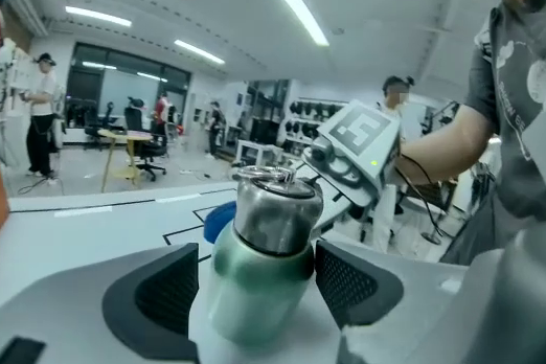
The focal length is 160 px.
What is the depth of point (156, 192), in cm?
30.8
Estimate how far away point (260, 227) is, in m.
0.067
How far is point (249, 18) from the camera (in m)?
2.160
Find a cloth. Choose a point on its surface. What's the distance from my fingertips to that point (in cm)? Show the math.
Where the fingertips would meet: at (272, 237), depth ~ 11.0 cm
Cloth: at (219, 221), depth ~ 15.6 cm
Forward = object depth - fingertip depth = 15.6 - 11.0 = 4.6 cm
Right of the fingertips ~ -5.2 cm
Down from the fingertips ~ 0.5 cm
Straight-line distance = sqrt(forward**2 + right**2 + down**2) = sqrt(4.6**2 + (-5.2)**2 + 0.5**2) = 7.0 cm
